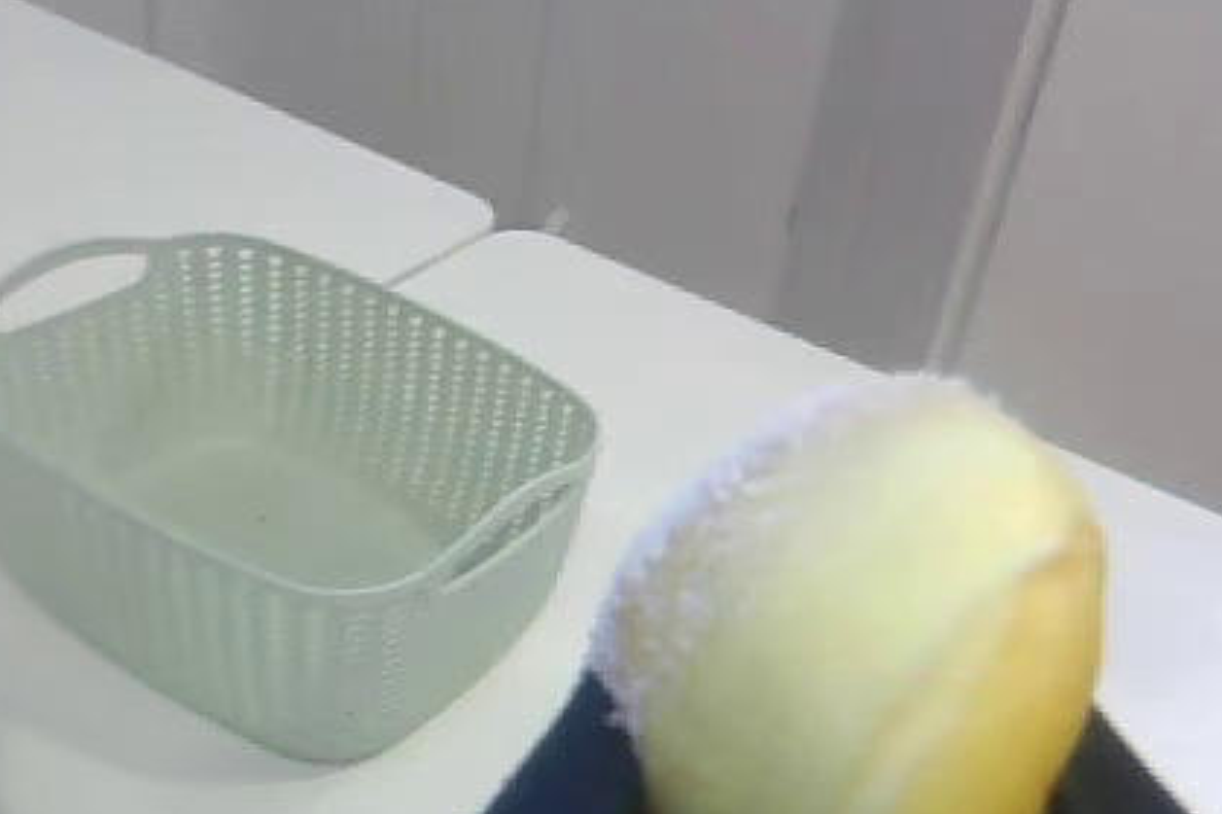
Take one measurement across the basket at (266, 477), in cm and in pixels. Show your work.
Actual span ≈ 17.4 cm
Edge pixels: (137, 676), (333, 269)
Apparent span = √((333 − 137)² + (676 − 269)²) = 452 px
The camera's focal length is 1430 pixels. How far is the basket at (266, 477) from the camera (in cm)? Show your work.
Distance from the camera = focal length × actual span ÷ apparent span = 1430 × 17.4 ÷ 452 = 55.0 cm
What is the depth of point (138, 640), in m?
0.48
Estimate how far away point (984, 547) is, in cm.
9.0
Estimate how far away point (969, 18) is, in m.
1.47
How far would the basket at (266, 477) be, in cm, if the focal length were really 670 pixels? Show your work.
Distance from the camera = focal length × actual span ÷ apparent span = 670 × 17.4 ÷ 452 = 25.8 cm
